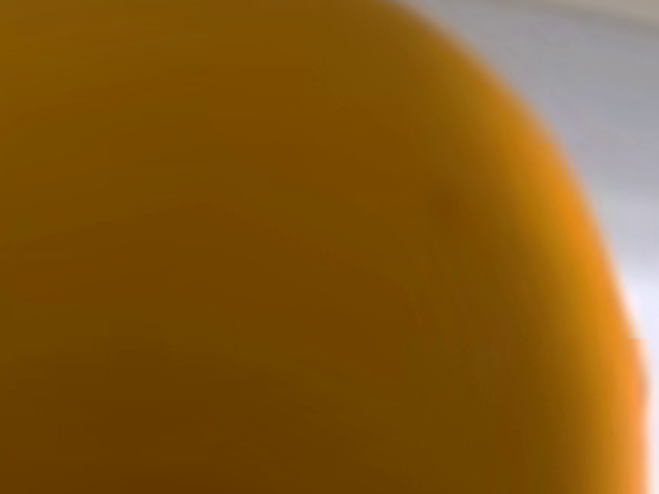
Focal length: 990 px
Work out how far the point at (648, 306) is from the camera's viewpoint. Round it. It's 20 centimetres away.
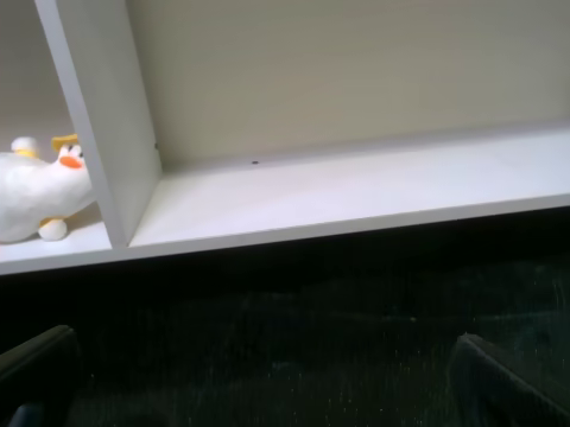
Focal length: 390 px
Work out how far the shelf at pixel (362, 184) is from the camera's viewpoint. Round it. It's 38 centimetres away.
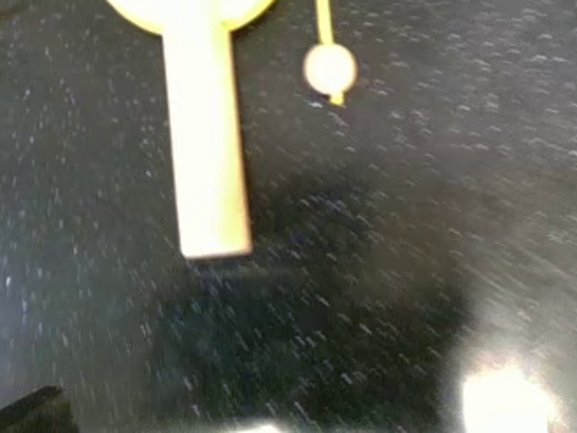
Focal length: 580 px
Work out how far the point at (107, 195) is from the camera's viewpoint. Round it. It's 15 centimetres away.
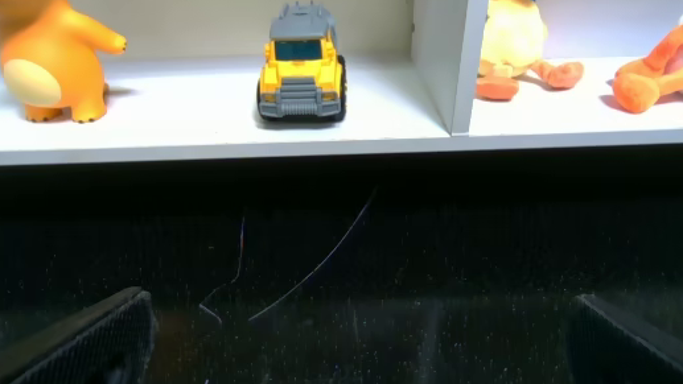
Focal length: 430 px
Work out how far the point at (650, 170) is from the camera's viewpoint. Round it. It's 44 centimetres away.
